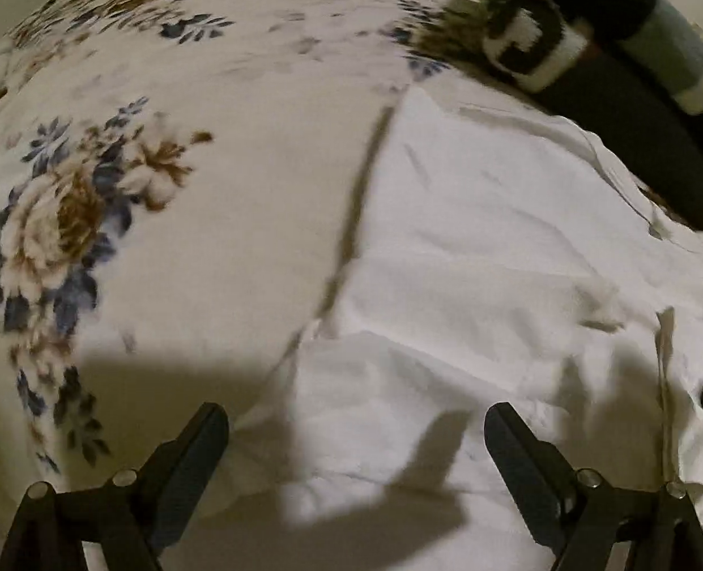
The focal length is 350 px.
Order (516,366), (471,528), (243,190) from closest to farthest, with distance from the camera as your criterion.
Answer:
(471,528), (516,366), (243,190)

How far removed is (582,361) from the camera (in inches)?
5.06

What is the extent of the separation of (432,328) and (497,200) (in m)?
0.083

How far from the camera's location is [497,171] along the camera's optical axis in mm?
178

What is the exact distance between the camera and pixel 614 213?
0.575ft

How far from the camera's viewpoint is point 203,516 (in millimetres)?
105

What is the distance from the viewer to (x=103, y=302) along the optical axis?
0.441 feet

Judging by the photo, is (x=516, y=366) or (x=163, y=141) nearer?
(x=516, y=366)

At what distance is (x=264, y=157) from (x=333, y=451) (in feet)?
0.476

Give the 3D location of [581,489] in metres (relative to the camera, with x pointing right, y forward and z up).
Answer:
(0.054, 0.058, -0.046)

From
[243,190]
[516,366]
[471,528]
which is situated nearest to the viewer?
[471,528]

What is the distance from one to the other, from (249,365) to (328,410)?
0.036m

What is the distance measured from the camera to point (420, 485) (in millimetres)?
113

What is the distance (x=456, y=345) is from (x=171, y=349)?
0.116 meters

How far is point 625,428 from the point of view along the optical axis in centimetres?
11.8

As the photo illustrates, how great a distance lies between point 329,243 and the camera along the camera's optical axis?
0.509 feet

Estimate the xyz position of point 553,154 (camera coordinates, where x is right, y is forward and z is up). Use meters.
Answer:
(0.132, 0.191, 0.089)

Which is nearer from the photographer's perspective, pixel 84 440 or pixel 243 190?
pixel 84 440

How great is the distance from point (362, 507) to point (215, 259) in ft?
0.392

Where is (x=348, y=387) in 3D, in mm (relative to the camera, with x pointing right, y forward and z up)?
(-1, 122, -36)

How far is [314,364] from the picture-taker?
4.93 inches

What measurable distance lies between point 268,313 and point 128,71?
0.837 ft

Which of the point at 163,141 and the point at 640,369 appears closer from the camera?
the point at 640,369
